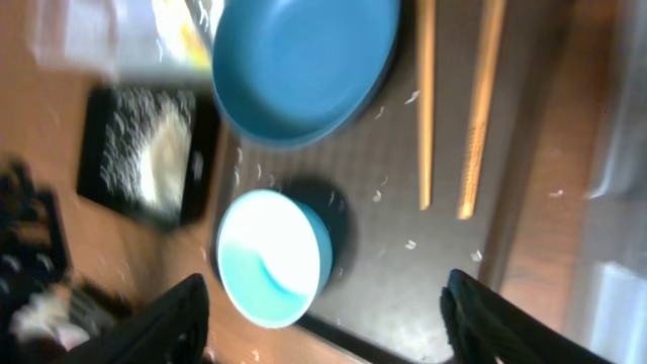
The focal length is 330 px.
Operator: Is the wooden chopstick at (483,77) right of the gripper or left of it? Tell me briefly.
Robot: Right, judging by the image.
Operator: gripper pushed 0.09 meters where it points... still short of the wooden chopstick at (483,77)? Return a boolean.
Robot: true
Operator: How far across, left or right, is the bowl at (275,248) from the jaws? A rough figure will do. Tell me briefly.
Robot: Estimate: 0.05 meters left.
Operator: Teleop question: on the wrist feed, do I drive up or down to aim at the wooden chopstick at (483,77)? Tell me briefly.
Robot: Camera frame says up.
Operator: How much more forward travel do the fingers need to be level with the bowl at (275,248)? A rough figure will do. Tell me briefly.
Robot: Something like 0.22 meters.
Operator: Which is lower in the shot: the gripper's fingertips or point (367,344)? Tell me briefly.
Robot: In the shot, point (367,344) appears lower than the gripper's fingertips.
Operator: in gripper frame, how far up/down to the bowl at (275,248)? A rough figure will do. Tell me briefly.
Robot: Go 0.14 meters down.
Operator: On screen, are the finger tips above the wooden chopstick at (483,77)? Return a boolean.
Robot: False.
